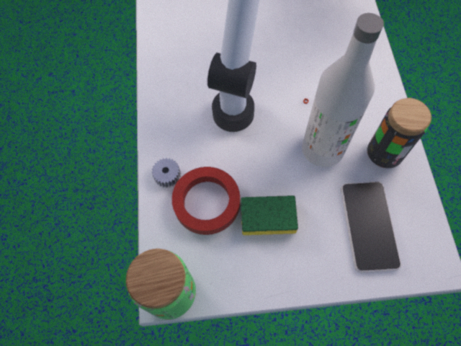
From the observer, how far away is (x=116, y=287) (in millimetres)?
1561

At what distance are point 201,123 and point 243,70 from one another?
166 millimetres

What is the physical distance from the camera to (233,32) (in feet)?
2.02

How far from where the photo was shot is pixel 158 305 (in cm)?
52.5

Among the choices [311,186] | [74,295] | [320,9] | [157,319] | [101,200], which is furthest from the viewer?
[101,200]

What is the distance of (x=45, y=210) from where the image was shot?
5.556 feet

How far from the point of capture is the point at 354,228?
2.221 ft

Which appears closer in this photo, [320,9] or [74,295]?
[320,9]

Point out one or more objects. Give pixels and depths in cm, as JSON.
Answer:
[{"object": "jar", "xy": [160, 284], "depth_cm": 53.6}, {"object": "sponge", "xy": [269, 215], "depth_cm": 67.1}]

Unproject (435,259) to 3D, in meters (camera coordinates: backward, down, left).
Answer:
(-0.662, 0.135, -0.323)

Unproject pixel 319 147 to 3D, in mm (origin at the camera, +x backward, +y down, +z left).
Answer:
(-678, -41, -143)

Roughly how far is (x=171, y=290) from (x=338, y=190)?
337mm

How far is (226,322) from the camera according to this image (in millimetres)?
1500

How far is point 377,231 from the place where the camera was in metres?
0.67

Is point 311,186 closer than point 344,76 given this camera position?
No

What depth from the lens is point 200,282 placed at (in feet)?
2.15

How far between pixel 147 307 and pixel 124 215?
3.911ft

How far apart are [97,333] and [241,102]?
3.778 feet
